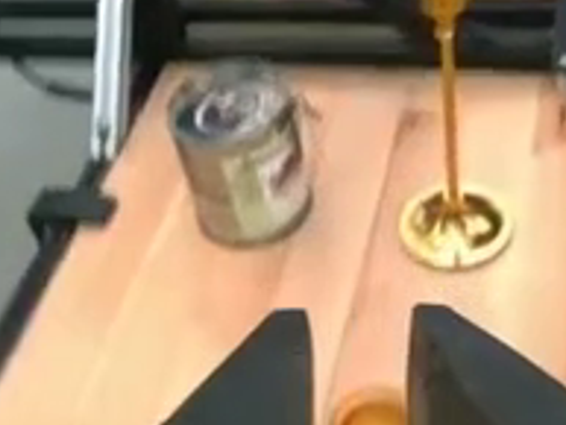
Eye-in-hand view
Question: What is the distance between the camera and pixel (417, 30)?
1. 68 cm
2. 116 cm
Answer: 1

Question: From where this photo was taken, how far away is pixel (233, 335)?
1. 56 cm
2. 82 cm
Answer: 1

Question: Has pixel (385, 268) got more than 30 cm of space between it and the camera?
1. Yes
2. No
Answer: 1

